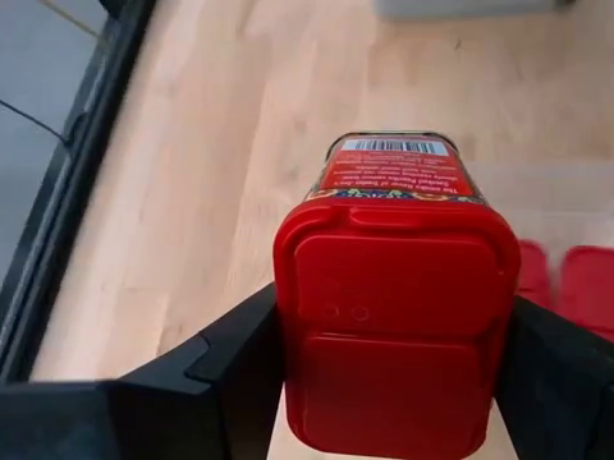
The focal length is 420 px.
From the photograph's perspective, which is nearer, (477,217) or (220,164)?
(477,217)

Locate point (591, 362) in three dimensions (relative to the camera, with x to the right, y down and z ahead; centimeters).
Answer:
(4.4, 2.0, 5.9)

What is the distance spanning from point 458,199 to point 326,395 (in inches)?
1.93

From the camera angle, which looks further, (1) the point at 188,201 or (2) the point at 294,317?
(1) the point at 188,201

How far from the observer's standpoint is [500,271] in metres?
0.073

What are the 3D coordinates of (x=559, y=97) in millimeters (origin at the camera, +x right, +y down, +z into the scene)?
(198, -104, 308)

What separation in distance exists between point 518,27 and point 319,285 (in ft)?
1.214

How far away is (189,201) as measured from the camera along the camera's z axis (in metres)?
0.376

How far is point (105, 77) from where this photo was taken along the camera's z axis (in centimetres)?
44.9

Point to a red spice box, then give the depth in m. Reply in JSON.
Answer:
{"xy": [397, 323], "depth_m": 0.079}

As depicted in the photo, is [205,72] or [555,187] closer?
[555,187]

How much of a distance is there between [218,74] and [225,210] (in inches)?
6.06

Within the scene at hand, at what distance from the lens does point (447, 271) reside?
0.073 meters

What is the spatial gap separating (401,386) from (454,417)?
1.4 centimetres

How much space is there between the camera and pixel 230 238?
349mm

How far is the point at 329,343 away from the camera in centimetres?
8.2

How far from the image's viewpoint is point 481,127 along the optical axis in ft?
1.048

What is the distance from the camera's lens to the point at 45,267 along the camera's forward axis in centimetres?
36.9
